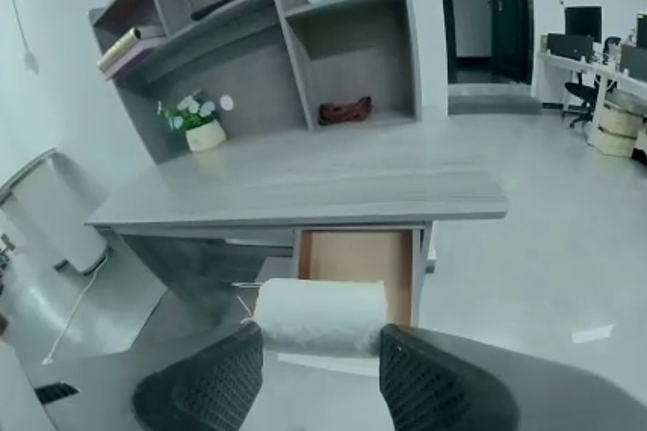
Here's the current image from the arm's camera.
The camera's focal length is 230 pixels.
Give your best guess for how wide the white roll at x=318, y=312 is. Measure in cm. 3.2
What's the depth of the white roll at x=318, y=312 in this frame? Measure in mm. 90
